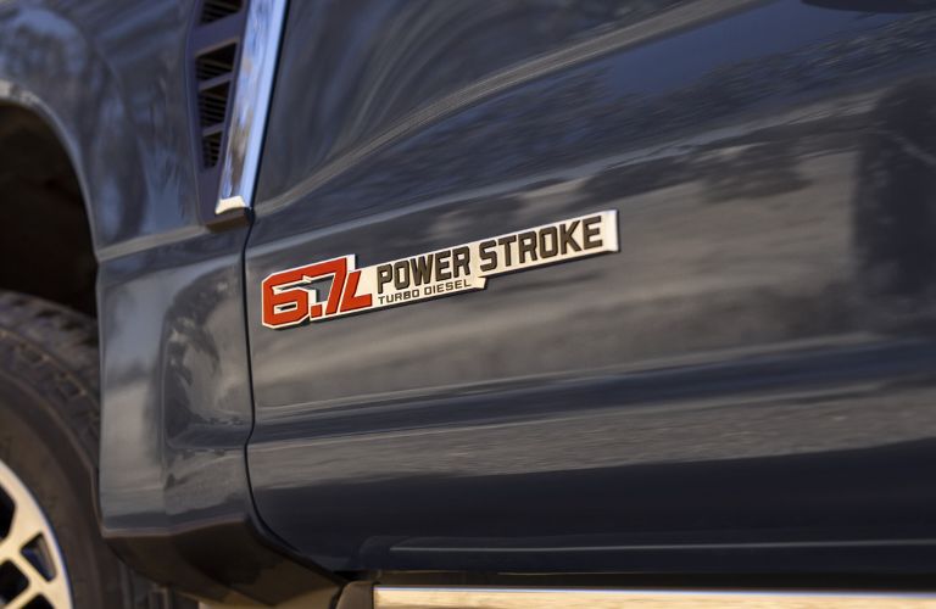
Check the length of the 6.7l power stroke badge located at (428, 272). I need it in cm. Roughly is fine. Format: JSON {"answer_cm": 28}
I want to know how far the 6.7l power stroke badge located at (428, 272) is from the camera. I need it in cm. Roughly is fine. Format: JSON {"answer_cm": 146}
